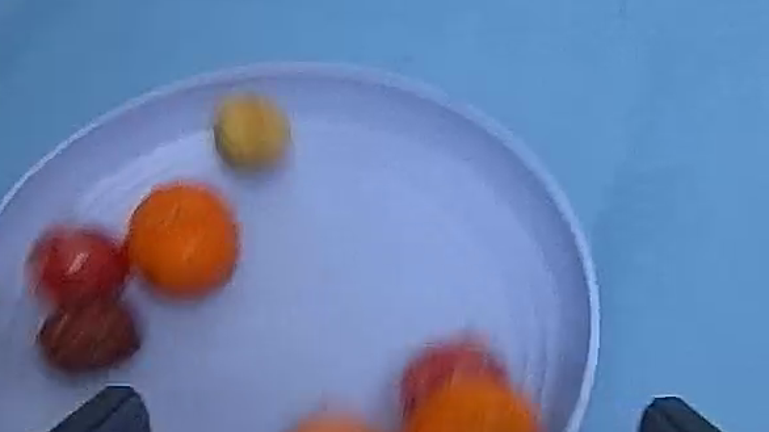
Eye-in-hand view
Query: To reach the light blue plate seen at (406, 225), which way would the small dark fruit seen at (85, 338) need to slide across the image, right or left?
Options: left | right
Result: right
Query: Relative to the light blue plate seen at (406, 225), is the orange fruit seen at (180, 237) on the left or the right in the image?
Options: right | left
Result: left
Query: Is the small dark fruit seen at (85, 338) down or up from the orange fruit seen at (180, 237) as it appears in the image?
Options: up | down
Result: down
Query: Direction in the image for moving the light blue plate seen at (406, 225) to the small dark fruit seen at (85, 338)? Answer up or down.
Options: down | up
Result: down
Query: With the gripper camera view in mind, would the orange fruit seen at (180, 237) be wider than 2.2 cm?
Options: No | Yes
Result: Yes
